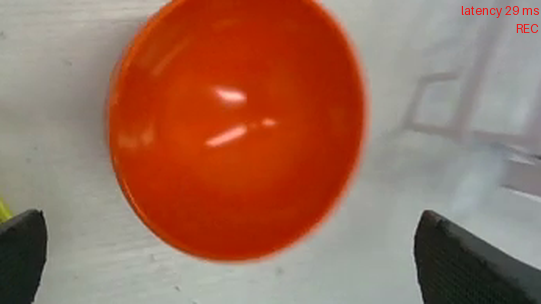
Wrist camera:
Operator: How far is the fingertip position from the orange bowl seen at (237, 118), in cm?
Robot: 15.2 cm
